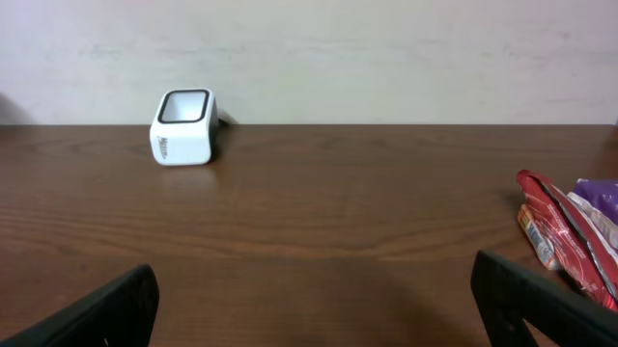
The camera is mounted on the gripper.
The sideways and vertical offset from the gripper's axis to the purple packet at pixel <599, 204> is 0.301 m right and 0.093 m down.
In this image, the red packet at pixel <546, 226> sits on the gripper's right.
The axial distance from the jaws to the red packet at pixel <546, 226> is 0.187 m.
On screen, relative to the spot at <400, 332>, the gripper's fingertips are higher.
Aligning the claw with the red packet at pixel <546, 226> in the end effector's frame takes 0.236 m right and 0.106 m down.
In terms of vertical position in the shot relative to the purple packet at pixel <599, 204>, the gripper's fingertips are further down.
